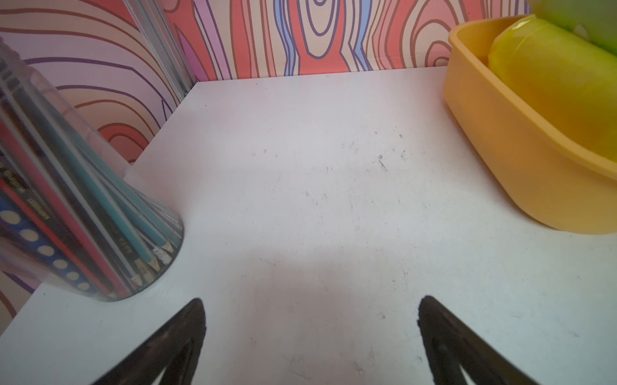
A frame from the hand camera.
The photo places the point at (148, 200) at a depth of 6.6 inches.
The distance between the lens and the point at (156, 346) is 2.7 inches.
The 3D distance between the point at (102, 51) and the point at (454, 192) comes to 17.7 inches.
Relative to the camera, the point at (296, 220) sits at a depth of 7.8 inches.
Measured in 3D, the distance from the point at (73, 184) to the point at (156, 346) is 4.1 inches.
From where the picture was taken, the point at (454, 192) is about 7.9 inches away.
